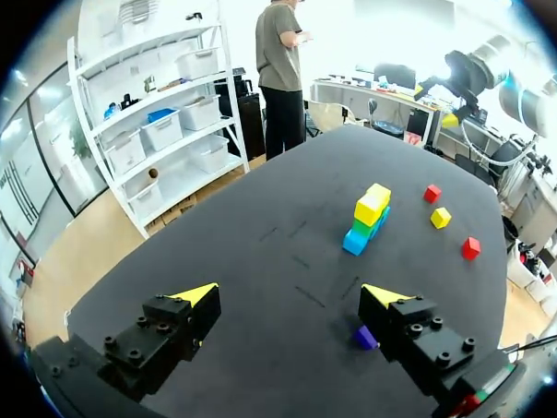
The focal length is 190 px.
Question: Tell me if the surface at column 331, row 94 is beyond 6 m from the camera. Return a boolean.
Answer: false

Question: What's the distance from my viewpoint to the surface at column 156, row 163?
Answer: I'd estimate 1.55 m.

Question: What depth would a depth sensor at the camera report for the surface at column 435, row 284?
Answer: I'd estimate 0.22 m.

